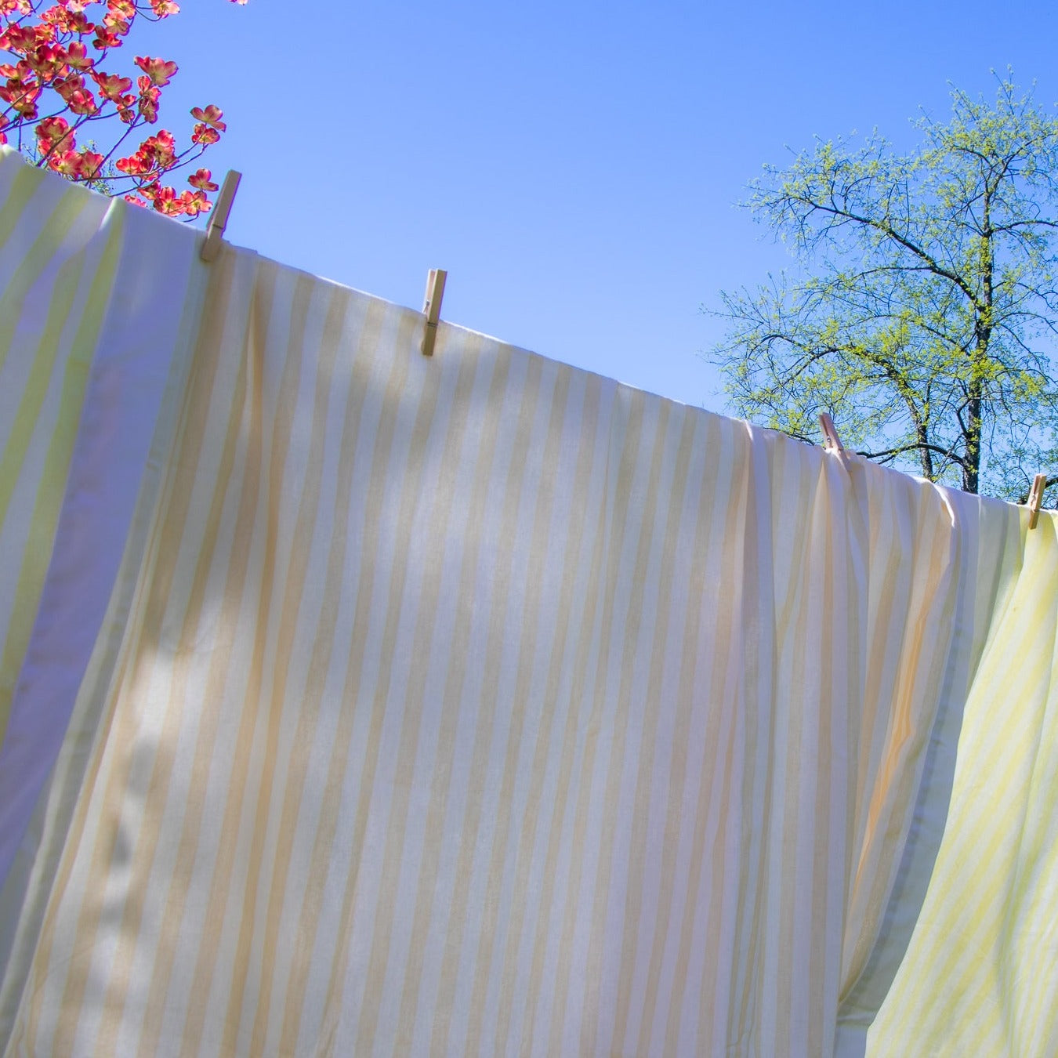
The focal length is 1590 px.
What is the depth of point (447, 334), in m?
1.319
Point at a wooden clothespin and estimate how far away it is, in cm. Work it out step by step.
Location: (220, 217)
Endpoints: (205, 260), (234, 169)
Span in pixels = sqrt((234 - 205)**2 + (260 - 169)**2) = 96 px
True span ~ 7.2 cm
Depth = focal length * true span / span in pixels = 1590 * 7.2 / 96 = 119.2 cm
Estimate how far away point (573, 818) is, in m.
1.363
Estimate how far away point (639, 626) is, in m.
1.402
